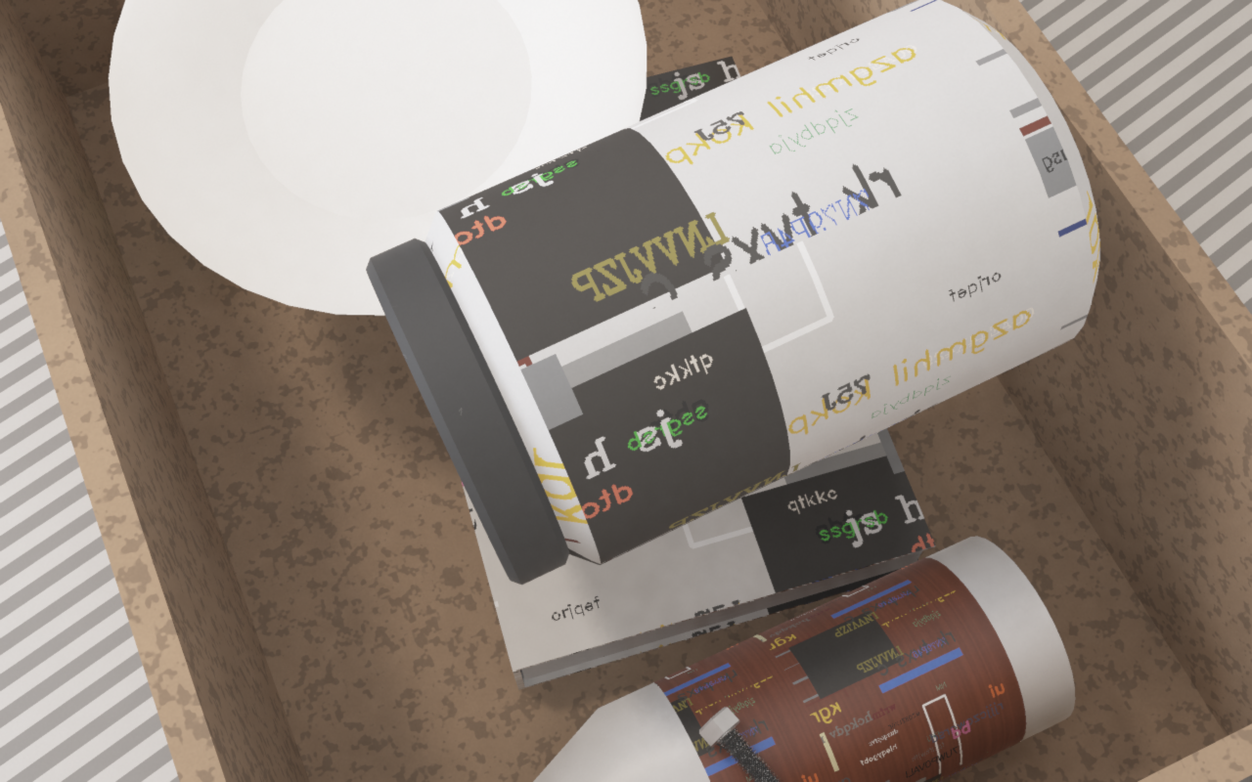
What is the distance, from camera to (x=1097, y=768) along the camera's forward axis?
0.402 m

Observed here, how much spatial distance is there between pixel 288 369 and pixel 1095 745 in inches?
10.69

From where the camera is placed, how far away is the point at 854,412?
30.9 cm

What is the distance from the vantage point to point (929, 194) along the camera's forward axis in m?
0.294

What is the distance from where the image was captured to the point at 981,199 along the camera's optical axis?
0.968ft

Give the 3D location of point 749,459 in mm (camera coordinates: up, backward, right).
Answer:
(-15, -305, 27)

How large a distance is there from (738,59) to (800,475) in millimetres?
172

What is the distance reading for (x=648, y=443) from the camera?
0.291m

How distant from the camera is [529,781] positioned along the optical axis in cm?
40.1

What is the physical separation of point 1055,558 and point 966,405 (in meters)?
0.056

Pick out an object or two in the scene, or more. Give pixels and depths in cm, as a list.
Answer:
- jar (744, 283): 28.9 cm

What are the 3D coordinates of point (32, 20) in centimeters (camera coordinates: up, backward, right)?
(12.3, -46.9, -19.7)

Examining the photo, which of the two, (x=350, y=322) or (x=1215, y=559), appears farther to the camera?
(x=350, y=322)

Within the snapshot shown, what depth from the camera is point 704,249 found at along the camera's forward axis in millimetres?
289

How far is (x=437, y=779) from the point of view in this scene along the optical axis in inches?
15.81

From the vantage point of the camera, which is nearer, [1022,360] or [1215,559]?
[1022,360]

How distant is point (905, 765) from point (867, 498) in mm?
84

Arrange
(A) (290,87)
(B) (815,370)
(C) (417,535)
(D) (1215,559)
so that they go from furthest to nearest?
(C) (417,535) → (A) (290,87) → (D) (1215,559) → (B) (815,370)
